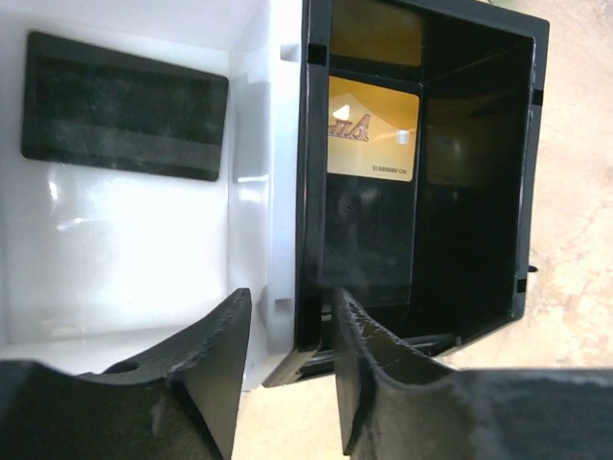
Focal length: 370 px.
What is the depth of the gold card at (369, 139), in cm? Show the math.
True span ≈ 5.4 cm
Edge pixels: (366, 176), (375, 86)
Span in the image = √((375 − 366)² + (176 − 86)²) = 90 px
Depth = focal length × true span ÷ span in the image = 370 × 5.4 ÷ 90 = 22.2 cm
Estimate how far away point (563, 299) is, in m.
0.314
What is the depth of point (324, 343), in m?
0.184
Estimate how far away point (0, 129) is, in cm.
16.0
